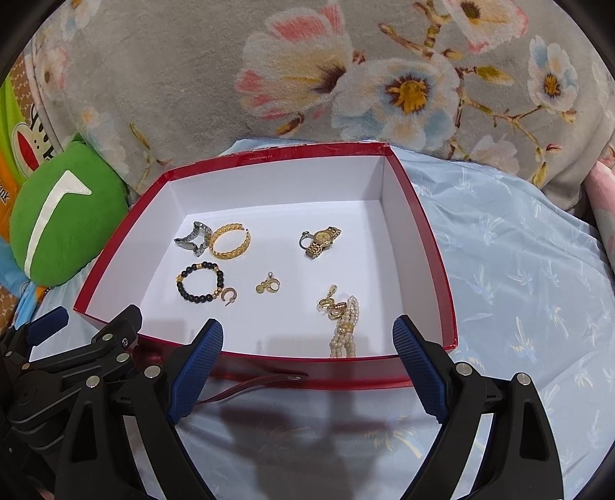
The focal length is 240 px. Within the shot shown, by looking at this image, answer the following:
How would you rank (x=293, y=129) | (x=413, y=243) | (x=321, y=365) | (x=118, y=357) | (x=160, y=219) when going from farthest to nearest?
1. (x=293, y=129)
2. (x=160, y=219)
3. (x=413, y=243)
4. (x=321, y=365)
5. (x=118, y=357)

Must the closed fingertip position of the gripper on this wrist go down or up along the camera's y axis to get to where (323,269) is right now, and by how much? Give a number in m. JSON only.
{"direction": "up", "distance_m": 0.024}

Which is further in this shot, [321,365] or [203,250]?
[203,250]

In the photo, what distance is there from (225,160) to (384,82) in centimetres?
25.6

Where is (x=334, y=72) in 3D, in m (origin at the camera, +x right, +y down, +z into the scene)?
(0.036, -0.264, 0.260)

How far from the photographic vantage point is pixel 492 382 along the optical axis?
0.061 m

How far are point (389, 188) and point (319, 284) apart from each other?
143 millimetres

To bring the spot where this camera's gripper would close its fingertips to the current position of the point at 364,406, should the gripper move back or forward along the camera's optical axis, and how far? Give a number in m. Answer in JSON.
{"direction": "forward", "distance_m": 0.032}

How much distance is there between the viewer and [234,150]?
366 millimetres

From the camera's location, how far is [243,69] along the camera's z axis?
25.5 centimetres

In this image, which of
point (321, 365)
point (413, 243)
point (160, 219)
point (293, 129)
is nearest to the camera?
point (321, 365)

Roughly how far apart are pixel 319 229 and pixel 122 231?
0.253 meters

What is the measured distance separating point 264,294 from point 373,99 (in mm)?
318

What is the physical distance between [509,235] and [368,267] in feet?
0.770

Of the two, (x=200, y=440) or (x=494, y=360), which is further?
(x=494, y=360)

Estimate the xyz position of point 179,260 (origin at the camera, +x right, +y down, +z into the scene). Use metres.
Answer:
(-0.178, 0.002, 0.295)

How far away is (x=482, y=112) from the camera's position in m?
0.263

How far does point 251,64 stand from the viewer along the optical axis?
0.816ft

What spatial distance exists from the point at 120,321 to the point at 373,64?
399mm

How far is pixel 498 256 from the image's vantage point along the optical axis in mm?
247

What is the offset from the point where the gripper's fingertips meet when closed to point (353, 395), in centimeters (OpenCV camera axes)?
(3.5, 7.5, 4.0)

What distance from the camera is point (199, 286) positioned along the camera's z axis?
10.26 inches

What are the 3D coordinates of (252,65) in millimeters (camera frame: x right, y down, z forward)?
(-80, -275, 249)

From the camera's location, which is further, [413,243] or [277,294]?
[277,294]

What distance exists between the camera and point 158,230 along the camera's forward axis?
0.294 m

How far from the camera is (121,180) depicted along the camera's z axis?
0.393m

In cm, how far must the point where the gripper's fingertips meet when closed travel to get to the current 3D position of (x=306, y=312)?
9.9
